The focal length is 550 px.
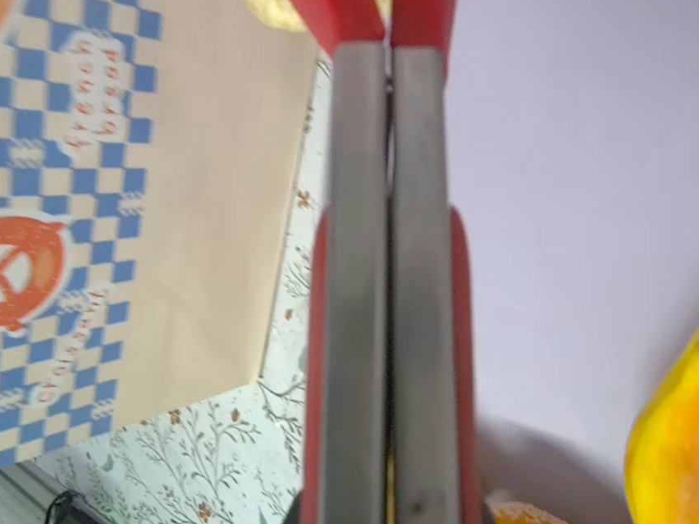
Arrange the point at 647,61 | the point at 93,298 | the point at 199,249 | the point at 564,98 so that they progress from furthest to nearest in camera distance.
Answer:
1. the point at 199,249
2. the point at 93,298
3. the point at 564,98
4. the point at 647,61

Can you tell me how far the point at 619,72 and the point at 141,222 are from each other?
23.9 centimetres

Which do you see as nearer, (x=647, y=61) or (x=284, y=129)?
(x=647, y=61)

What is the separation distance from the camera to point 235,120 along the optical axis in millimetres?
309

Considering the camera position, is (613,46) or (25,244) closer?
(613,46)

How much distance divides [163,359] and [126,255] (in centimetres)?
7.3

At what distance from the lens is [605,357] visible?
246 mm

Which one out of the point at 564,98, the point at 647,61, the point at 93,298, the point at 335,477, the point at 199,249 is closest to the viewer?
the point at 335,477

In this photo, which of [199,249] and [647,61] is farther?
[199,249]

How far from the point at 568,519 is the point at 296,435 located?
18.6 centimetres

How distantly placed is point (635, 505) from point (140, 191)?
25.6cm

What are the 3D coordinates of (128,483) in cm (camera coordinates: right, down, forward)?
(-20.3, 19.0, 55.3)

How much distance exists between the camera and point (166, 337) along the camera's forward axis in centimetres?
33.3

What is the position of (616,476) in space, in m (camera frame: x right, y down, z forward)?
(0.122, 0.091, 0.251)

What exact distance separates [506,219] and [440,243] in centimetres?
20.9

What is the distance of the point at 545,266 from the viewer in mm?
258

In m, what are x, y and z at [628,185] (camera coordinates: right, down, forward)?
(0.122, -0.031, 0.228)

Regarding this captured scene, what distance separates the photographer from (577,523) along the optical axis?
0.876 feet

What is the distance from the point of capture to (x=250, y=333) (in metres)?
0.383

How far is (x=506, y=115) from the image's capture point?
0.849 feet

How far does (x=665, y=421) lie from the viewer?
0.199 meters

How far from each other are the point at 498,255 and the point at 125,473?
439 mm

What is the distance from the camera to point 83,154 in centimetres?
25.7
